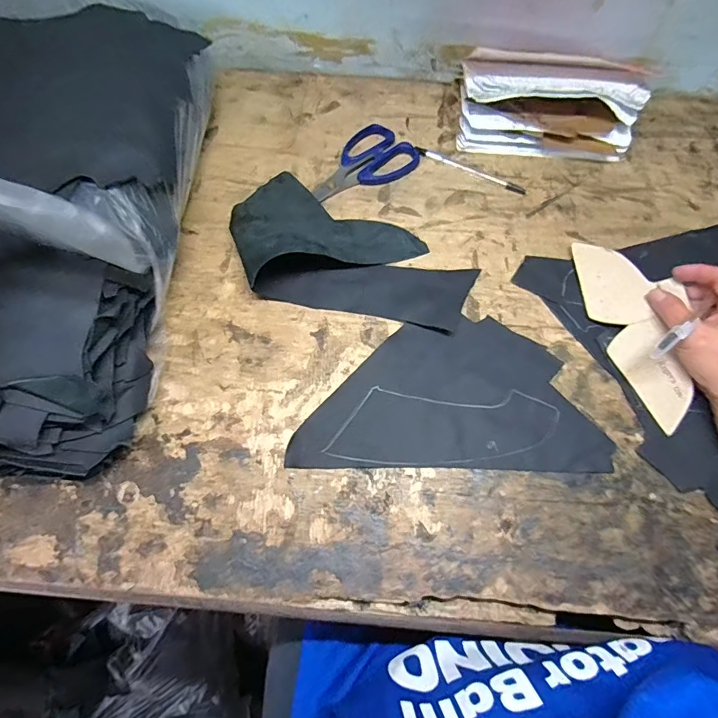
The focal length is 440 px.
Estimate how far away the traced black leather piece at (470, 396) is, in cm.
39.4
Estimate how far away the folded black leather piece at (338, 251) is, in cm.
43.1
